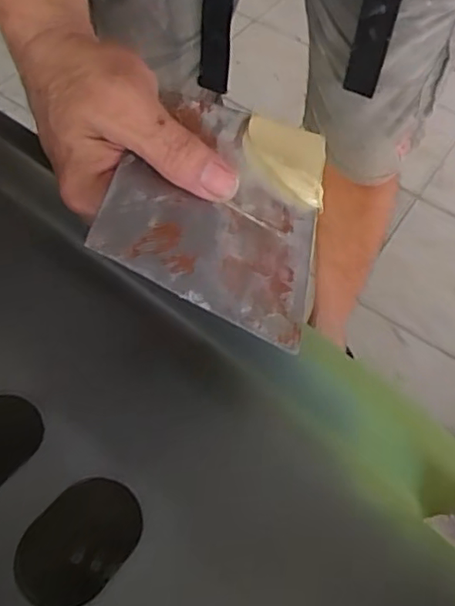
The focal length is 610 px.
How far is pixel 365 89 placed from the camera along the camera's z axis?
56.5cm

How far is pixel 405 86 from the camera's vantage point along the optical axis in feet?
1.88

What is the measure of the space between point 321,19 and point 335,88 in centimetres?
6.8

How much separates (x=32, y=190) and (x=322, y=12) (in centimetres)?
35.7

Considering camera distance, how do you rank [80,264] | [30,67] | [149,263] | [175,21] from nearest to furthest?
[149,263]
[30,67]
[80,264]
[175,21]

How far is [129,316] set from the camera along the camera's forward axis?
0.38 meters

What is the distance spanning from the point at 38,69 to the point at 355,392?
0.22 metres

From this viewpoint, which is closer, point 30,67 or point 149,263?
point 149,263

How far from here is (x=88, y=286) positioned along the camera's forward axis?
0.37 metres

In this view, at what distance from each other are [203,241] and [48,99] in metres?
0.10

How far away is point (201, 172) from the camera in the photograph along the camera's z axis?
274 millimetres

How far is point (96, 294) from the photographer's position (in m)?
0.37

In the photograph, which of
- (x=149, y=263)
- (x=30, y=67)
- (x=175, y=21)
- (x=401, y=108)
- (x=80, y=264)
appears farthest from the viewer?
(x=401, y=108)

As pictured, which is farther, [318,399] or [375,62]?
[375,62]

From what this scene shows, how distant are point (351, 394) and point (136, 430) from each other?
0.467ft

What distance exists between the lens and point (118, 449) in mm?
376

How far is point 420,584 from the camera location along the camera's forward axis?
0.987 ft

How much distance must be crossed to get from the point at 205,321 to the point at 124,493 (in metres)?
0.09

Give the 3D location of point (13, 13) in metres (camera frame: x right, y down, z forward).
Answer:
(-0.106, -0.144, 0.293)

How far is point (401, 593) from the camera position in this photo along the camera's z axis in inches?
12.13

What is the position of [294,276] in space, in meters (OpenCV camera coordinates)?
(0.031, -0.013, 0.278)

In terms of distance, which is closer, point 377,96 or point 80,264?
point 80,264

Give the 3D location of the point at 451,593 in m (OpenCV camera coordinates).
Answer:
(0.105, 0.135, 0.293)
